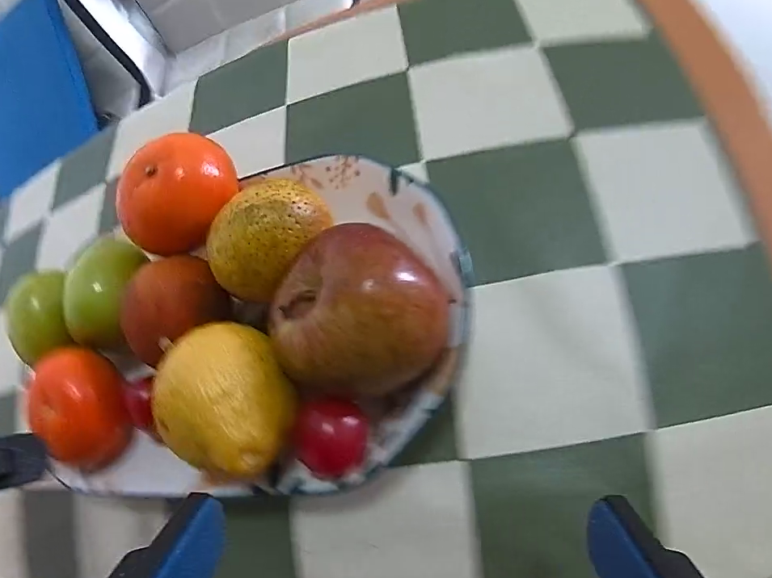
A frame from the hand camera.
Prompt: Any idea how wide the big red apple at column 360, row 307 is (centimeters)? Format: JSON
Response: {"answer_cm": 5.7}

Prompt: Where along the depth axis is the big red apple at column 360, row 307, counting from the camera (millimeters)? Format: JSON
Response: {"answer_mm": 147}

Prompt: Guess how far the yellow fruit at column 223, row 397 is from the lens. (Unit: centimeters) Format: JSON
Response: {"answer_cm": 15.3}

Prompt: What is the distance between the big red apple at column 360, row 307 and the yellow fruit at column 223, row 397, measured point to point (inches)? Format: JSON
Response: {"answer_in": 2.1}

